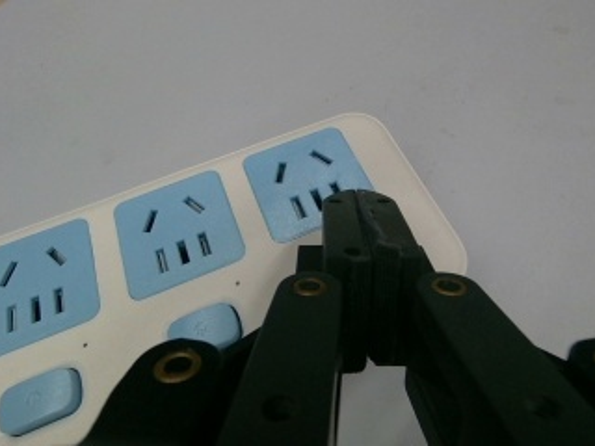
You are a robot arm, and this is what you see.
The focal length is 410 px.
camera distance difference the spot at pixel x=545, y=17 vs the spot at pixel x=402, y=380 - 0.064 meters
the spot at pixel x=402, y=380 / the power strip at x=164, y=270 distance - 0.079 meters
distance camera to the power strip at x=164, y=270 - 0.118 meters
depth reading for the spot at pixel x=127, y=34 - 0.214 meters
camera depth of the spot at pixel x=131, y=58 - 0.205 meters
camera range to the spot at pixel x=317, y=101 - 0.176 meters
